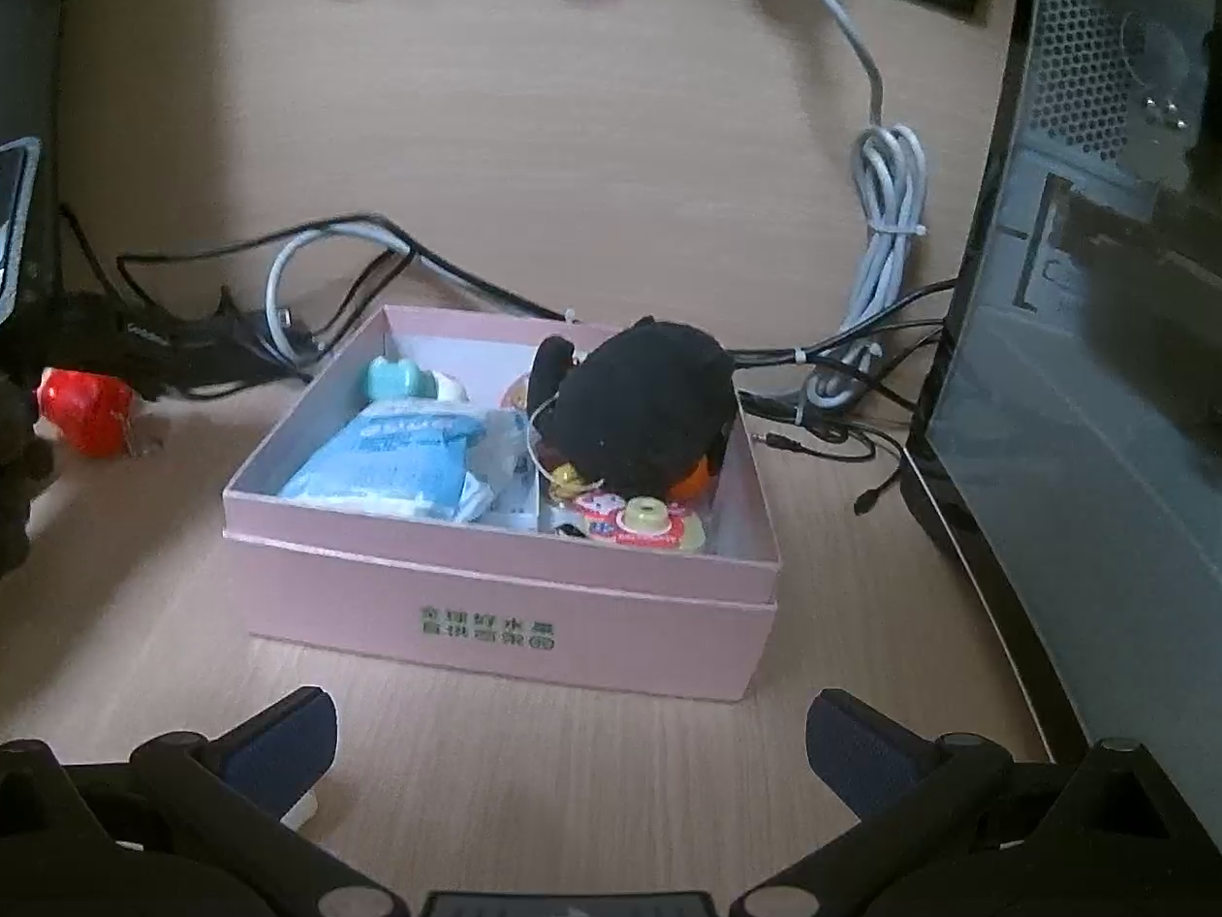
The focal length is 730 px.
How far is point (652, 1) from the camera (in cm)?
33.2
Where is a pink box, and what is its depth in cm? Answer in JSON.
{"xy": [454, 595], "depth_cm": 23.7}
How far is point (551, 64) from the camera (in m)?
0.36
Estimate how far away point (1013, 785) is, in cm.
7.5
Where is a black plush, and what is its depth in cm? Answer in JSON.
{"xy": [637, 416], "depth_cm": 30.0}
